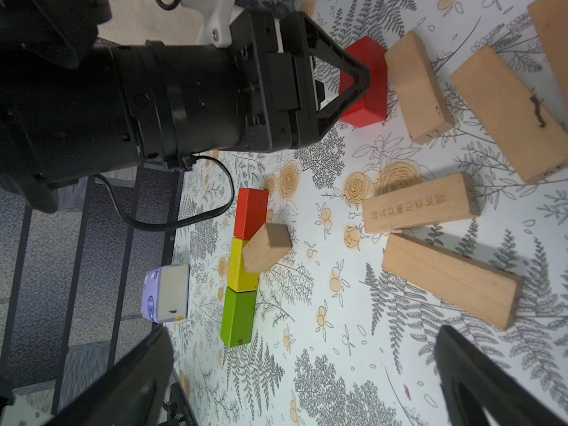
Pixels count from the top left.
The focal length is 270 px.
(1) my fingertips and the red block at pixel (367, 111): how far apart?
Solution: 16.4 centimeters.
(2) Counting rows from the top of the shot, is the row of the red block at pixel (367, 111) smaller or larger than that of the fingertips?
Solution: Smaller.
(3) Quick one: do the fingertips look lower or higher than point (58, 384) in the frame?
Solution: Higher.
